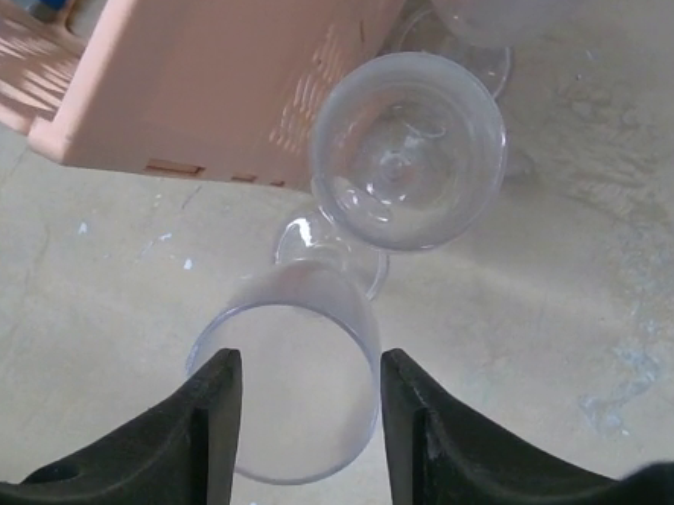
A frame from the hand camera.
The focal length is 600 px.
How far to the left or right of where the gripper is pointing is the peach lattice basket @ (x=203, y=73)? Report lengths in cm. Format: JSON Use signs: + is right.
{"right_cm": -2.2}
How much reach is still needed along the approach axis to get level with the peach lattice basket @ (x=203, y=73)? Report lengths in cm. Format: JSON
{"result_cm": 3.2}
